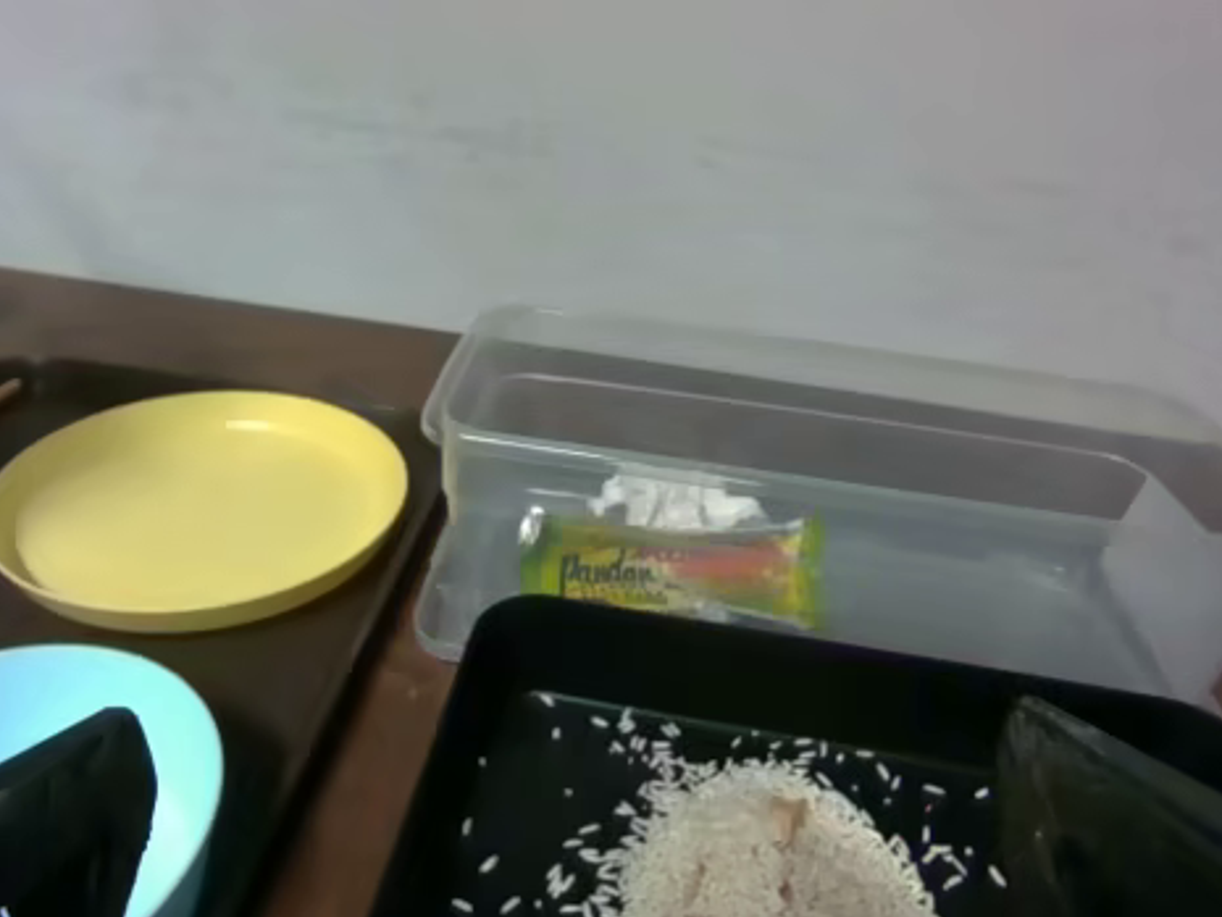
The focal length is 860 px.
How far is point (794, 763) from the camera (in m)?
0.300
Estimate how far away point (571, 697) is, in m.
0.320
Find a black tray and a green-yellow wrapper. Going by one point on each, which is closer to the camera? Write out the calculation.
Black tray: pixel (758, 687), depth ≈ 30.6 cm
Green-yellow wrapper: pixel (724, 576), depth ≈ 35.8 cm
Comparison: 30.6 < 35.8
Answer: black tray
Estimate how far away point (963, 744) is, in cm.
29.9
